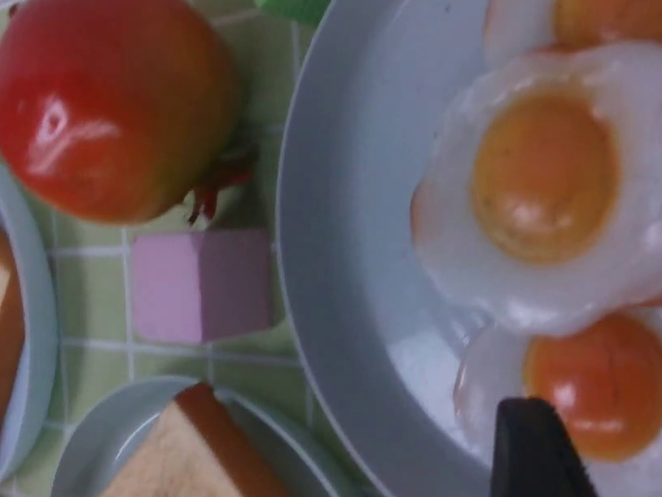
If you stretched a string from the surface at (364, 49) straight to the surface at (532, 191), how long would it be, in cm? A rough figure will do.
~7 cm
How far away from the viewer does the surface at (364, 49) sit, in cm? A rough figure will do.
~23 cm
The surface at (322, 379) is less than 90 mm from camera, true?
No
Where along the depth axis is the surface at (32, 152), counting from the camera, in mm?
~222 mm
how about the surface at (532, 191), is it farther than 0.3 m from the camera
No
